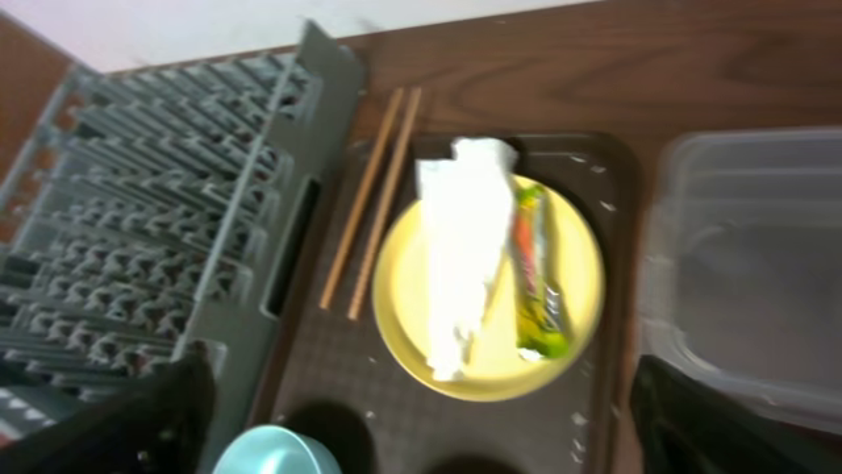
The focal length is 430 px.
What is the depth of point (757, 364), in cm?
26.1
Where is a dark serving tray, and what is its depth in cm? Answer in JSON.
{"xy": [340, 394], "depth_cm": 37.9}
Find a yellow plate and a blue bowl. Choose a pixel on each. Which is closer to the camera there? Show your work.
Yellow plate: pixel (501, 377), depth ≈ 32.1 cm
Blue bowl: pixel (270, 449), depth ≈ 36.8 cm
Depths: 32.1 < 36.8
Closer: yellow plate
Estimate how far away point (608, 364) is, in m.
0.299
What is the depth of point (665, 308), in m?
0.292
